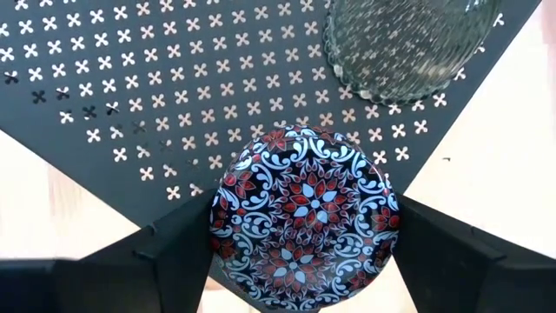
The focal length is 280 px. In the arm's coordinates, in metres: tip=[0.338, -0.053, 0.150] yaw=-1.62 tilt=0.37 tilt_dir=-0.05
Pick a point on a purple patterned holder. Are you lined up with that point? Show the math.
Purple patterned holder: pixel (304, 218)
Where the gripper would land: (303, 204)
Offset right in the picture ~ -0.002 m
Offset up in the picture ~ -0.001 m
Picture right, in the arm's axes = (cos(yaw), sin(yaw)) = (cos(-1.62), sin(-1.62)) = (-0.049, -0.999)
Picture up, in the arm's axes = (-sin(yaw), cos(yaw)) = (0.999, -0.049)
Move = offset right * picture right + offset up * picture up = -0.002 * (-0.049, -0.999) + (-0.001) * (0.999, -0.049) = (-0.001, 0.002) m
Goal = tip + move = (0.338, -0.053) + (-0.001, 0.002) = (0.337, -0.051) m
Distance to move = sqrt((-0.001)**2 + 0.002**2) = 0.002 m
Lined up (within 0.02 m)? 0.002 < 0.02, so yes
